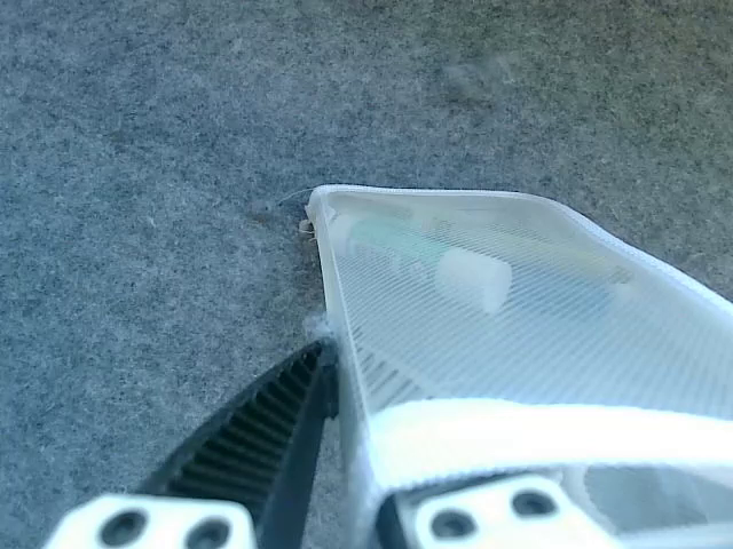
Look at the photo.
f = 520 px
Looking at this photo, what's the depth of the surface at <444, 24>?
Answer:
Roughly 30.1 centimetres.
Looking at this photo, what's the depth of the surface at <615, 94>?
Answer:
Roughly 30.2 centimetres.
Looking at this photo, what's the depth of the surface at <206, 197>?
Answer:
Roughly 26.9 centimetres.
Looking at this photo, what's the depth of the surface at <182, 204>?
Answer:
Roughly 26.7 centimetres.
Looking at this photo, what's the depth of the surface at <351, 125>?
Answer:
Roughly 28.3 centimetres.
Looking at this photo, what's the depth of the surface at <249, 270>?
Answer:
Roughly 26.3 centimetres.
